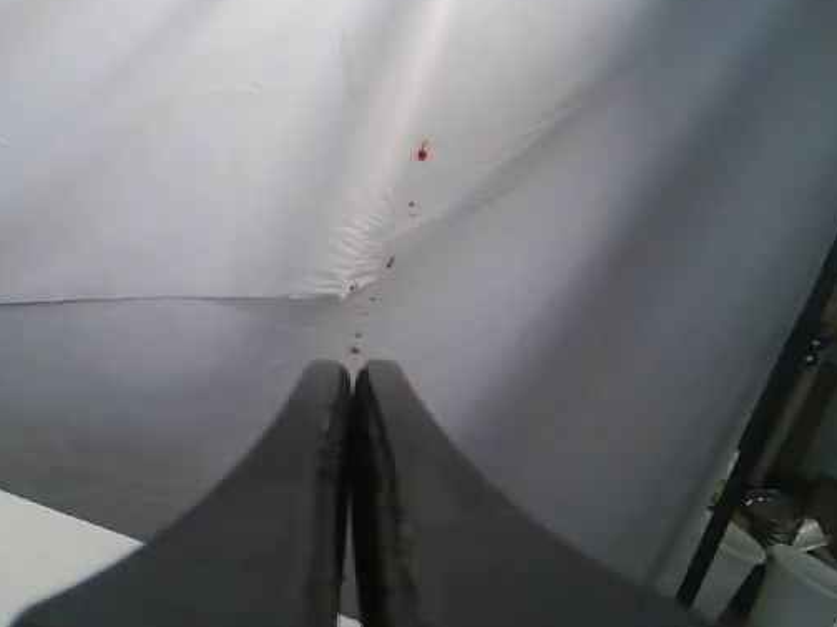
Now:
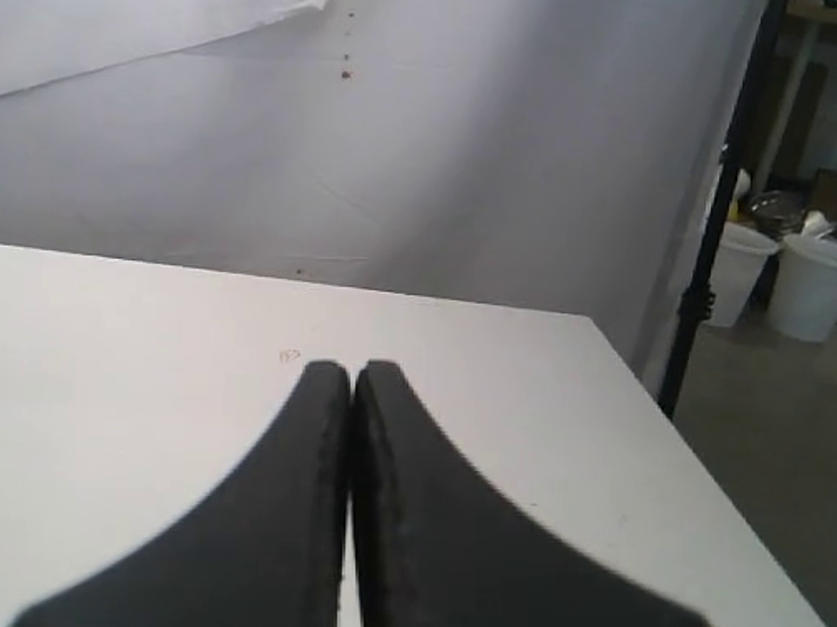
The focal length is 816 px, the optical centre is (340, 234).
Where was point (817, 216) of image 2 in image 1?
[813, 525]
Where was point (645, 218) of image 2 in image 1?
[621, 557]
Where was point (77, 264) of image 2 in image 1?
[41, 524]
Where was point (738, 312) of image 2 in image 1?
[717, 615]
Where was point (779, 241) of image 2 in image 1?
[769, 549]
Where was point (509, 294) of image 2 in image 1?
hidden
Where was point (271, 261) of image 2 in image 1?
hidden
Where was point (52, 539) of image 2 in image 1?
out of view
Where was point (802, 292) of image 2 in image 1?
[786, 612]
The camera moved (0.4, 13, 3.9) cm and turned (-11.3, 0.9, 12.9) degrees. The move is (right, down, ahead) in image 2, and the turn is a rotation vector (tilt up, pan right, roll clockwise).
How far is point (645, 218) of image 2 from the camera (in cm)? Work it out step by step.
Same point in image 1: (621, 557)
Lens distortion: small
Corrected for the turn = (621, 557) rotated by (11.3, -0.9, -12.9) degrees = (638, 318)
Disparity in y = 318 − 218 = 100 px
Pixels from centre = 318 − 234 = 84 px
Depth = (focal length × move down − pixels from centre × move ahead) / disparity = (816 × 13 − 84 × 3.9) / 100 = (10608 − 327.6) / 100 = 10280.4 / 100 = 102.8 cm
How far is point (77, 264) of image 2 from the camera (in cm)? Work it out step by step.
Same point in image 1: (41, 524)
Lens distortion: small
Corrected for the turn = (41, 524) rotated by (11.3, -0.9, -12.9) degrees = (95, 411)
Disparity in y = 411 − 264 = 147 px
Pixels from centre = 411 − 234 = 177 px
Depth = (focal length × move down − pixels from centre × move ahead) / disparity = (816 × 13 − 177 × 3.9) / 147 = (10608 − 690.3) / 147 = 9917.7 / 147 = 67.5 cm
